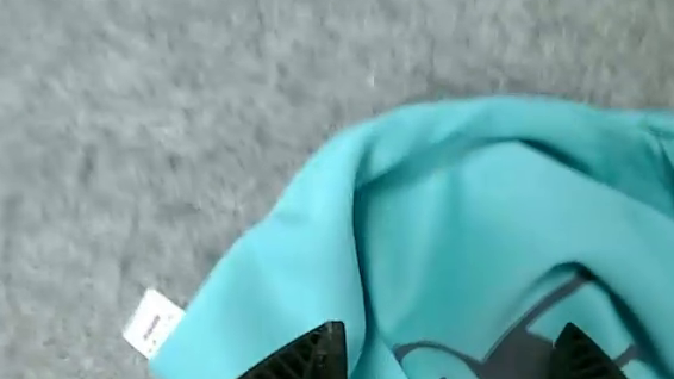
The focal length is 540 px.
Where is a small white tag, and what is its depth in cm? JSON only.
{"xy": [153, 324], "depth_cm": 15.6}
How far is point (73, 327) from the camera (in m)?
0.156
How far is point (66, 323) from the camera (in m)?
0.155
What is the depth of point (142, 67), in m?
0.143
